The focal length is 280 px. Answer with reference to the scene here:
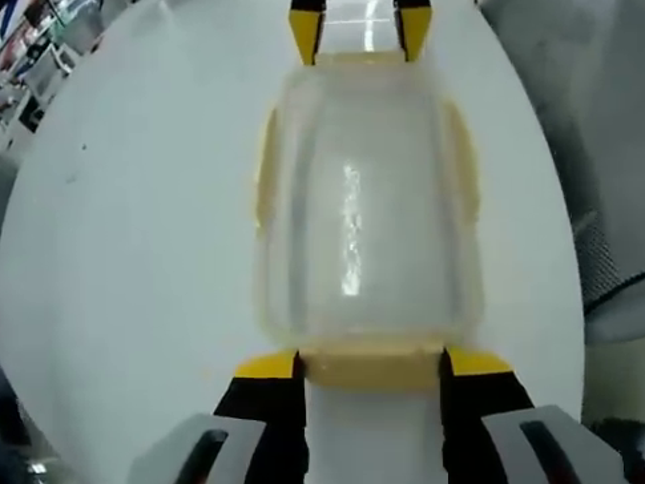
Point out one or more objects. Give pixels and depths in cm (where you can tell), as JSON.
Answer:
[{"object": "clear rectangular plastic food container", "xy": [366, 212]}, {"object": "white round tabletop", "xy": [136, 192], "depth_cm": 24.2}]

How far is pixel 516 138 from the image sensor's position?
0.597ft

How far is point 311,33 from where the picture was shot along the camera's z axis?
14.8 centimetres

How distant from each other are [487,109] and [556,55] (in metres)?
0.136

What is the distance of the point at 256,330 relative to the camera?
0.180m

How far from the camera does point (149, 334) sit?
19.6 centimetres

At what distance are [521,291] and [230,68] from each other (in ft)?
1.171

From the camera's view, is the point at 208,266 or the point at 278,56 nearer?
the point at 208,266

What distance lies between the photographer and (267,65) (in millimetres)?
257

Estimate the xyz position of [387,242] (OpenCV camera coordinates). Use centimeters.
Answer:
(3.7, 0.1, 15.7)

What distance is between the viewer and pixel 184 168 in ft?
0.771

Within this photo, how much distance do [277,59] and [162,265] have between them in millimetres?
235

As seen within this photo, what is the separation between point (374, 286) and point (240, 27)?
0.390 metres

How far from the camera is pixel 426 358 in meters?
0.105

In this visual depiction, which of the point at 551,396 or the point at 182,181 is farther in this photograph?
the point at 182,181

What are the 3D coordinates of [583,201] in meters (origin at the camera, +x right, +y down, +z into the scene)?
(0.213, -0.029, 0.158)

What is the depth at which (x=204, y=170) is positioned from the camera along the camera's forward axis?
22.8cm

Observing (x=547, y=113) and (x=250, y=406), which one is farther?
(x=547, y=113)
